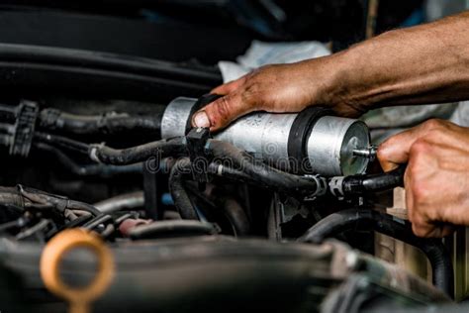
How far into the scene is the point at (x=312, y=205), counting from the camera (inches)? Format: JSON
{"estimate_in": 36.6}
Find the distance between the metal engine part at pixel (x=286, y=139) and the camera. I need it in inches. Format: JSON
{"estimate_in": 35.7}
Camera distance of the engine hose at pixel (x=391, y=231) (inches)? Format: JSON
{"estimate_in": 34.7}
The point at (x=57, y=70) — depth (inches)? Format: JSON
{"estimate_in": 40.8}
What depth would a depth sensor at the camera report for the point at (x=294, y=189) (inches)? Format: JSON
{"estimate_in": 34.2}
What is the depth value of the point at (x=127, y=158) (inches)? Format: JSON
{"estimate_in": 38.0}
